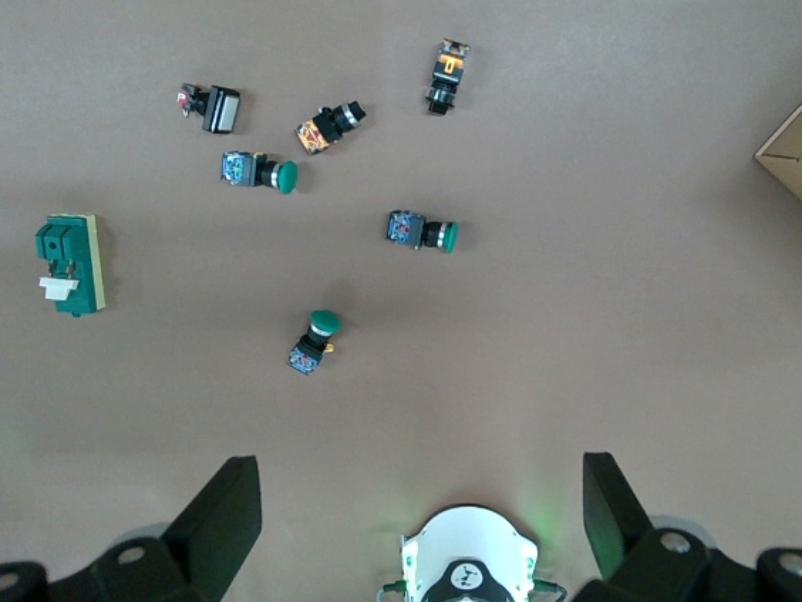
Please tell me the depth of the green load switch located at (x=67, y=239) as seen from the camera. Use cm.
63.7

Can u tell how long the green load switch located at (x=67, y=239) is
Use cm.
12.2

